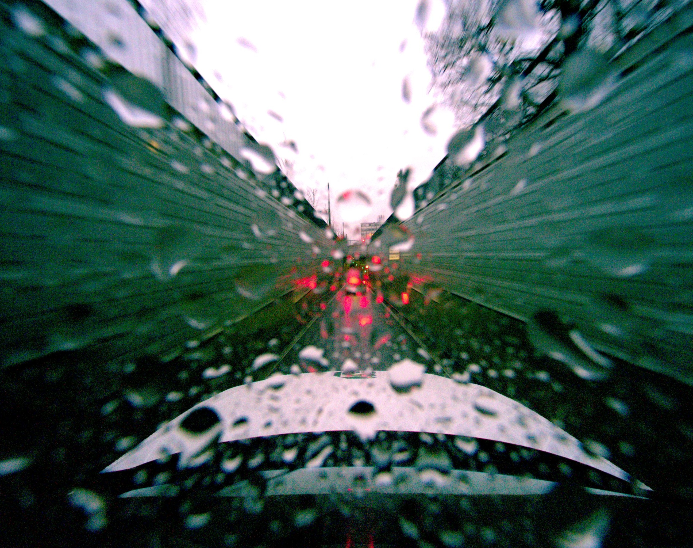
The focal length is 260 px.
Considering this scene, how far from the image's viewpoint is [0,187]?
5.11 ft

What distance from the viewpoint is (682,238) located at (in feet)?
6.98

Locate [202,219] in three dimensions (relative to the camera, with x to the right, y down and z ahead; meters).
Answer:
(-2.11, -0.74, 3.68)

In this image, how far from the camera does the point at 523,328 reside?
4194mm

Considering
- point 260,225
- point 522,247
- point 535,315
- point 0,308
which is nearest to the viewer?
point 0,308

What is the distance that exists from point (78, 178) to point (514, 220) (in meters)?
5.36

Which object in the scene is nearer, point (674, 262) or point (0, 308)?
point (0, 308)

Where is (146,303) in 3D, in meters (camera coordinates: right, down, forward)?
(-2.07, 0.31, 2.62)

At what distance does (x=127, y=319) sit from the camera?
2.38 metres

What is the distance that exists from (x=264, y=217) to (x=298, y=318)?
377cm

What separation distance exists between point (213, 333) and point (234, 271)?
1176mm

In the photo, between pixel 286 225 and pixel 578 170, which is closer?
pixel 578 170

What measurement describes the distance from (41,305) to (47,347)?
11.3 inches

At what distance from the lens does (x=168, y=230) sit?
2.99 m

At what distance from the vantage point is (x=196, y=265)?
3485 millimetres

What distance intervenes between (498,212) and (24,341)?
235 inches

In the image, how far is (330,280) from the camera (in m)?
22.3

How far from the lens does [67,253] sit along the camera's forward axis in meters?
1.93

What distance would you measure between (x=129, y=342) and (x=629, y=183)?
4.99 meters

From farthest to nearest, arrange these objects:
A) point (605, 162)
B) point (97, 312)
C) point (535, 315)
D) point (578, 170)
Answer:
point (535, 315) → point (578, 170) → point (605, 162) → point (97, 312)

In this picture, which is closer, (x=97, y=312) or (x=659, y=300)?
(x=97, y=312)

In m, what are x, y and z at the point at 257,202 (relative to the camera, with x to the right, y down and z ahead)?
(-2.11, -1.53, 5.80)

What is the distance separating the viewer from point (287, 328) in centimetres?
721
